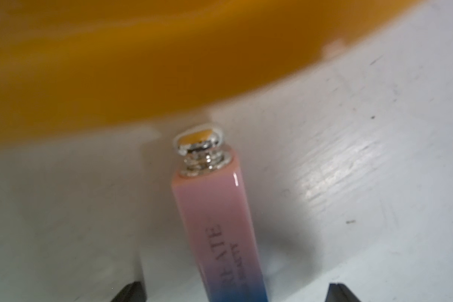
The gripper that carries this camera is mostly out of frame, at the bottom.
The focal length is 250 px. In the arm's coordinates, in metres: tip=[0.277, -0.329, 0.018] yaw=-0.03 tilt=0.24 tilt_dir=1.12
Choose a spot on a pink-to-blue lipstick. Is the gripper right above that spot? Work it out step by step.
Pink-to-blue lipstick: pixel (224, 255)
Going straight down, the gripper lands at: (244, 297)
Offset right in the image ~ -0.008 m
Offset up in the image ~ 0.026 m
Image right, in the arm's axes = (cos(yaw), sin(yaw)) = (cos(-0.03), sin(-0.03)) = (1.000, -0.030)
Image up, in the arm's axes = (-sin(yaw), cos(yaw)) = (0.030, 1.000)
Move = offset right * image right + offset up * image up = -0.008 * (1.000, -0.030) + 0.026 * (0.030, 1.000) = (-0.007, 0.026) m
Goal = tip + move = (0.277, -0.329) + (-0.007, 0.026) = (0.270, -0.303) m
Distance to move = sqrt((-0.007)**2 + 0.026**2) = 0.027 m
Lined up (within 0.02 m)? 0.027 >= 0.02, so no
